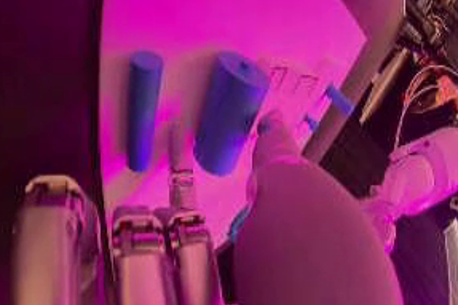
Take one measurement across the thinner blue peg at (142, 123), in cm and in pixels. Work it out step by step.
Real size ~ 5.0 cm
Opposite edges: (140, 171), (146, 52)
Size in pixels = sqrt((146 - 140)**2 + (171 - 52)**2) = 119 px
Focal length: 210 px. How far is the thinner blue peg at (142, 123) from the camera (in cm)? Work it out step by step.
Distance from the camera = focal length * real size / size in pixels = 210 * 5.0 / 119 = 8.8 cm
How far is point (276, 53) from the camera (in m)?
0.16
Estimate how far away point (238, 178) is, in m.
0.26
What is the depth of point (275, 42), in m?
0.14
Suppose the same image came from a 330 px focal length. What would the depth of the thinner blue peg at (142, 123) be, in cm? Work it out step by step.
Distance from the camera = focal length * real size / size in pixels = 330 * 5.0 / 119 = 13.9 cm
